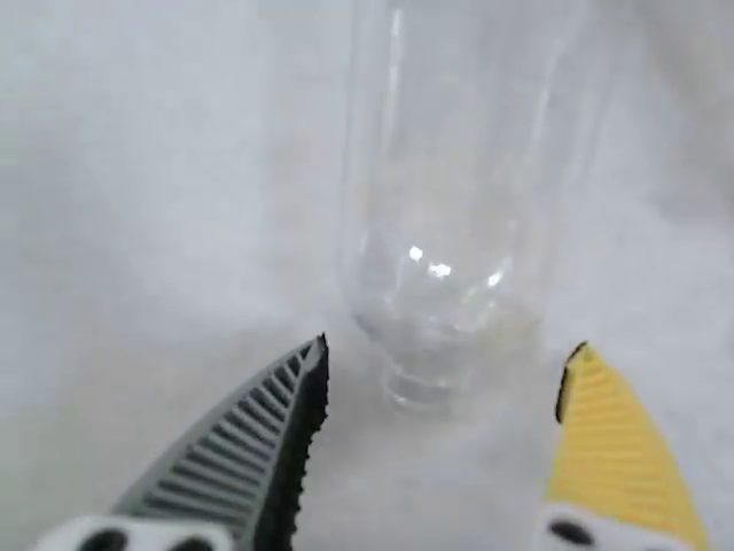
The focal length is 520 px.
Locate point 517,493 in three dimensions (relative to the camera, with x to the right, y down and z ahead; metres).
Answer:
(0.044, 0.062, 0.149)

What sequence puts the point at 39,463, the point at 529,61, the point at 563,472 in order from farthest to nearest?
the point at 39,463, the point at 529,61, the point at 563,472

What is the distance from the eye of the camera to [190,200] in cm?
12.5

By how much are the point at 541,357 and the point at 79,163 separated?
0.123 meters

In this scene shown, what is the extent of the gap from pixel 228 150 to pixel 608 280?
0.093 meters

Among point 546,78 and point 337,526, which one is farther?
point 337,526

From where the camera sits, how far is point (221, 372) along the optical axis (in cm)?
14.3

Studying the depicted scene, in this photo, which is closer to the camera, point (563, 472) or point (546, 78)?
point (563, 472)

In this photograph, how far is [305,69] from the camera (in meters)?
0.111

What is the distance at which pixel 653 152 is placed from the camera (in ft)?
0.362

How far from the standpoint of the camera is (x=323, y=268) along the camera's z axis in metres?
0.128

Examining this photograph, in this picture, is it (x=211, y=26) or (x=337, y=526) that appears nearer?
(x=211, y=26)

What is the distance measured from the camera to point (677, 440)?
5.37 inches

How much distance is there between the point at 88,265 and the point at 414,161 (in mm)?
88

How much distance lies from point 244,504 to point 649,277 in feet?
0.328

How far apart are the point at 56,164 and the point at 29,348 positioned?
0.056 meters

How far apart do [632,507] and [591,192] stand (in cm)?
6.6

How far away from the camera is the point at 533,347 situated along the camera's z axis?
0.131 meters

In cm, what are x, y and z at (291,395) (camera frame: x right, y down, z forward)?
(-1.5, 2.5, 10.6)

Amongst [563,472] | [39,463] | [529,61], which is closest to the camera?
[563,472]

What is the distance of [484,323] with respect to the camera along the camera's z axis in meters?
0.130

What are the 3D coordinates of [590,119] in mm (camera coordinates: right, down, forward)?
(47, -33, 109)

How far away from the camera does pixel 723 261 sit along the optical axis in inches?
4.62
